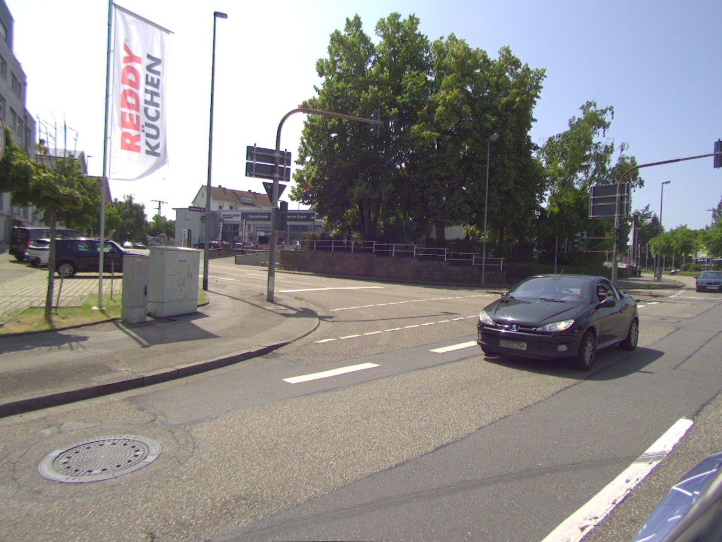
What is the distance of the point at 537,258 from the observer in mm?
35398

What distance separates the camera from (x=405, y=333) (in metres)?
9.73

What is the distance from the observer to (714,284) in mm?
30448

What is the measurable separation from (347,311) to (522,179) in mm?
27769

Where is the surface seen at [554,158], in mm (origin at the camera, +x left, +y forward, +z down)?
(-17017, 40915, -9598)

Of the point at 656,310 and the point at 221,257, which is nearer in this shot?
the point at 656,310

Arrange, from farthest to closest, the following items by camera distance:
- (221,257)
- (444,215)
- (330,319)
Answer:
(221,257) > (444,215) > (330,319)

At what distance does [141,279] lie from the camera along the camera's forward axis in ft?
30.1

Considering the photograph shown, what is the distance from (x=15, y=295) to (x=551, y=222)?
33378mm

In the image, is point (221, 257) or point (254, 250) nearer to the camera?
point (221, 257)

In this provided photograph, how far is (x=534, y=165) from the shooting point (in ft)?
115

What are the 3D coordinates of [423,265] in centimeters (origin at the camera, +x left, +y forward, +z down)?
(-452, 3296, -36)

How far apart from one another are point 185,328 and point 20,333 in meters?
2.72

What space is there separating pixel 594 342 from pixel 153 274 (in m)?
8.81

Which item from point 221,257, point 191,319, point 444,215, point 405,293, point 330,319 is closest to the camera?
point 191,319

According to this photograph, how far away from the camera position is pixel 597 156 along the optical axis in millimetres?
40798

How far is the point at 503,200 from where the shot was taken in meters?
34.5

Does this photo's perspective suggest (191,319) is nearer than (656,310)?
Yes

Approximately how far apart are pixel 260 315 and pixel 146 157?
481cm

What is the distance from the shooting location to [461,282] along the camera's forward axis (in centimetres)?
3161

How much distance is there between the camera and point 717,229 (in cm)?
6926

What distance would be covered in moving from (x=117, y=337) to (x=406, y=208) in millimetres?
34685

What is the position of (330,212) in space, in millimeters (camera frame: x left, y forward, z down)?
(2651, 37842, -4813)
